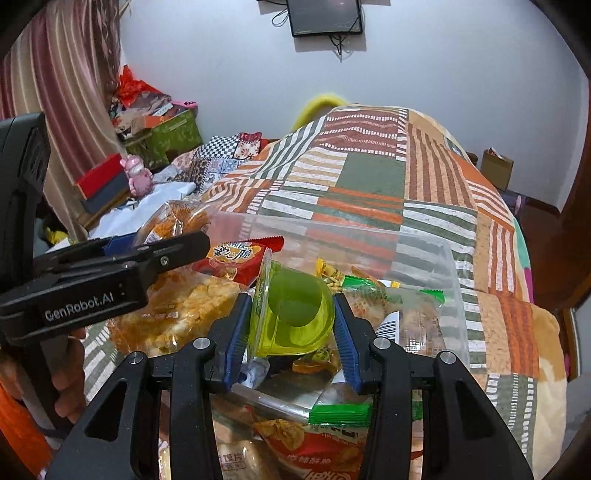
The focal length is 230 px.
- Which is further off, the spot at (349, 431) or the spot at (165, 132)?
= spot at (165, 132)
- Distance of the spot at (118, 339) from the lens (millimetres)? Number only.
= 91
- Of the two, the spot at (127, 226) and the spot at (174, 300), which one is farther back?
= spot at (127, 226)
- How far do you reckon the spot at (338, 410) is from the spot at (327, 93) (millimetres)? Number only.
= 1489
